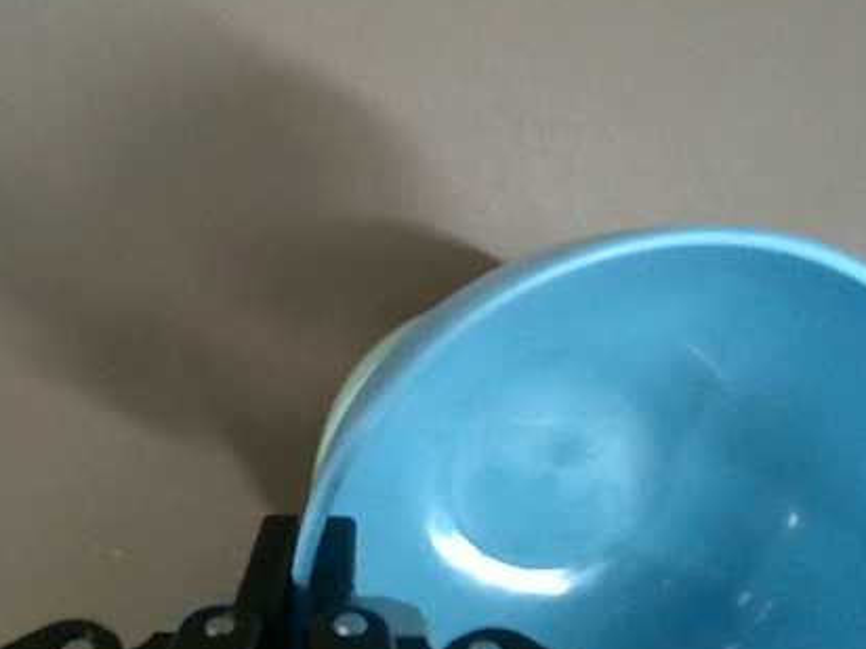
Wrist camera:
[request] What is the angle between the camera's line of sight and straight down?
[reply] 24°
